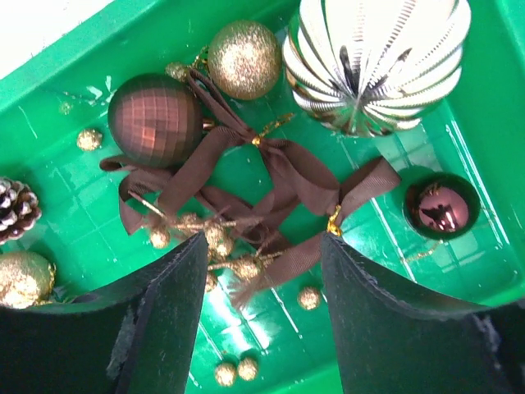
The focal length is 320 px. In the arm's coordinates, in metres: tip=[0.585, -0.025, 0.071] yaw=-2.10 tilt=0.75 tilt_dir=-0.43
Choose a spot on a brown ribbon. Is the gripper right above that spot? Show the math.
Brown ribbon: at (279, 185)
Where the gripper would land: (269, 225)
Error right in the image ≈ 0.006 m
Error up in the image ≈ 0.024 m
Image right, in the arm's axes = (cos(yaw), sin(yaw)) = (cos(-2.10), sin(-2.10)) = (-0.505, -0.863)
Image up, in the arm's axes = (-sin(yaw), cos(yaw)) = (0.863, -0.505)
Move = error right × image right + error up × image up = 0.006 × (-0.505, -0.863) + 0.024 × (0.863, -0.505) = (0.018, -0.017) m
New position = tip + move = (0.585, -0.025) + (0.018, -0.017) = (0.603, -0.042) m
Distance to move = √(0.018² + (-0.017)²) = 0.025 m
Lined up (within 0.02 m)? 0.025 ≥ 0.02, so no
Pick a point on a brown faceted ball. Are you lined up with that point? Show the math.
Brown faceted ball: at (157, 119)
Where the gripper would land: (269, 225)
Error right in the image ≈ -0.050 m
Error up in the image ≈ 0.058 m
Image right, in the arm's axes = (cos(yaw), sin(yaw)) = (cos(-2.10), sin(-2.10)) = (-0.505, -0.863)
Image up, in the arm's axes = (-sin(yaw), cos(yaw)) = (0.863, -0.505)
Move = error right × image right + error up × image up = -0.050 × (-0.505, -0.863) + 0.058 × (0.863, -0.505) = (0.075, 0.014) m
New position = tip + move = (0.585, -0.025) + (0.075, 0.014) = (0.660, -0.011) m
Distance to move = √(0.075² + 0.014²) = 0.076 m
Lined up (within 0.02 m)? 0.076 ≥ 0.02, so no
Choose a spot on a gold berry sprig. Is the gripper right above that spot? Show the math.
Gold berry sprig: at (217, 241)
Where the gripper would land: (269, 225)
Error right in the image ≈ -0.029 m
Error up in the image ≈ -0.008 m
Image right, in the arm's axes = (cos(yaw), sin(yaw)) = (cos(-2.10), sin(-2.10)) = (-0.505, -0.863)
Image up, in the arm's axes = (-sin(yaw), cos(yaw)) = (0.863, -0.505)
Move = error right × image right + error up × image up = -0.029 × (-0.505, -0.863) + (-0.008) × (0.863, -0.505) = (0.008, 0.029) m
New position = tip + move = (0.585, -0.025) + (0.008, 0.029) = (0.593, 0.004) m
Distance to move = √(0.008² + 0.029²) = 0.030 m
Lined up (within 0.02 m)? 0.030 ≥ 0.02, so no
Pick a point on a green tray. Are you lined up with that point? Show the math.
Green tray: at (484, 123)
Where the gripper would land: (269, 225)
Error right in the image ≈ 0.110 m
Error up in the image ≈ 0.056 m
Image right, in the arm's axes = (cos(yaw), sin(yaw)) = (cos(-2.10), sin(-2.10)) = (-0.505, -0.863)
Image up, in the arm's axes = (-sin(yaw), cos(yaw)) = (0.863, -0.505)
Move = error right × image right + error up × image up = 0.110 × (-0.505, -0.863) + 0.056 × (0.863, -0.505) = (-0.007, -0.123) m
New position = tip + move = (0.585, -0.025) + (-0.007, -0.123) = (0.578, -0.148) m
Distance to move = √((-0.007)² + (-0.123)²) = 0.123 m
Lined up (within 0.02 m)? 0.123 ≥ 0.02, so no
